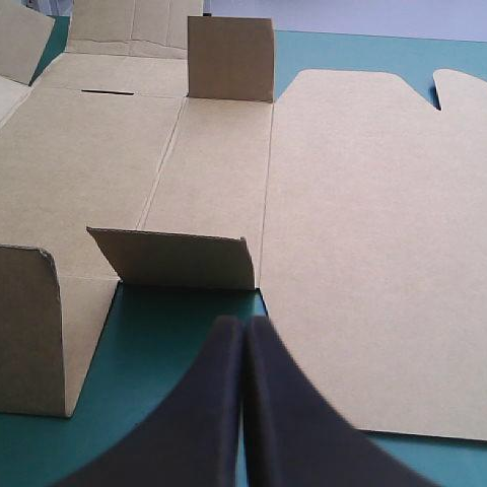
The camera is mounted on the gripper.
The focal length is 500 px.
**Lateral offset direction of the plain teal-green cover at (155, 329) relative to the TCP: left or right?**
Left

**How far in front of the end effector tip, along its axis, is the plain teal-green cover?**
17.5 cm

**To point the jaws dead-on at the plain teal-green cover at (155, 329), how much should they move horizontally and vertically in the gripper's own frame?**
Left: 5.5 cm and down: 10.8 cm

